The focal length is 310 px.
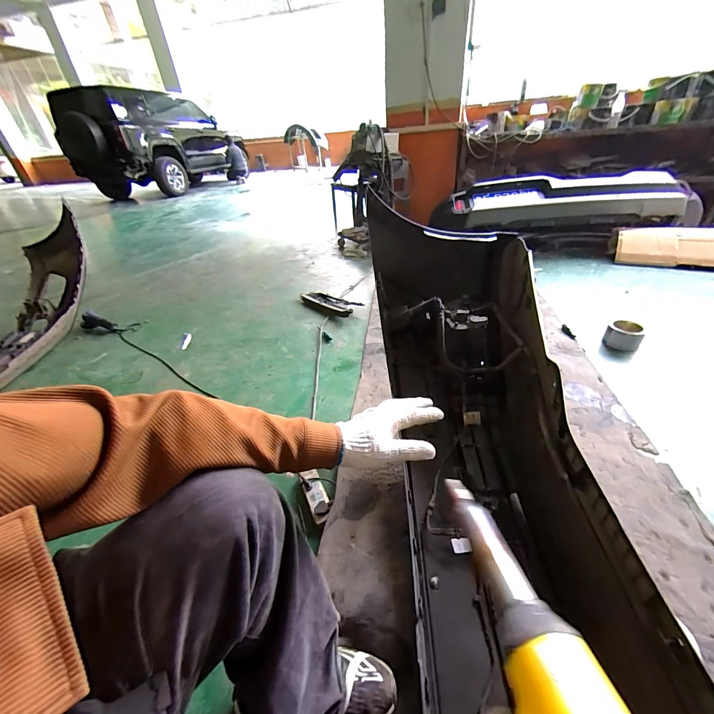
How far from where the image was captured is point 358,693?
51.5cm

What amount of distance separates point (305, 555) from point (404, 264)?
881 millimetres

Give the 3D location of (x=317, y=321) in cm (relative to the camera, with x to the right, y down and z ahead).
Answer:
(-23.2, -20.8, 184.1)

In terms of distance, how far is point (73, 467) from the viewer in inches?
10.67

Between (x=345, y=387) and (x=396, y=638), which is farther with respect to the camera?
(x=345, y=387)

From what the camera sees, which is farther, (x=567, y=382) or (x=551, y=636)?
(x=567, y=382)

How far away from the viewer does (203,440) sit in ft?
1.18

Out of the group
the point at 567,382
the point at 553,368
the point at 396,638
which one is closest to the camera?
the point at 396,638

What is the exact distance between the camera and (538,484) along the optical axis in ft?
2.63

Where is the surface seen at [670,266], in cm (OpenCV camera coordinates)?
(199.9, -58.0, 199.4)

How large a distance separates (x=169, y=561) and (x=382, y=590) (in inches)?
20.84

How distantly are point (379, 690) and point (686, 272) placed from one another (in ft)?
8.71

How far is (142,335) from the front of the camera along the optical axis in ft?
5.86

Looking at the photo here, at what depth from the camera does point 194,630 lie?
31.5cm

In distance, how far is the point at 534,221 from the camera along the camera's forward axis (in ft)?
7.68

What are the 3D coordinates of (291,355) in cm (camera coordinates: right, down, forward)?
(-32.0, -0.6, 153.4)

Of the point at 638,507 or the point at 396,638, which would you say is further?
the point at 638,507

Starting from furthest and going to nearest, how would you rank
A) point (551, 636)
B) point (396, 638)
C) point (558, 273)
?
1. point (558, 273)
2. point (396, 638)
3. point (551, 636)

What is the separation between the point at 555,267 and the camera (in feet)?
7.04

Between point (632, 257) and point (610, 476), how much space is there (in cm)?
194.9

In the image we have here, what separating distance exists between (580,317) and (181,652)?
6.334 ft

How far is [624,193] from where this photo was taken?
6.758 feet

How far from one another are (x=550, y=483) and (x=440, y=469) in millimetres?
268
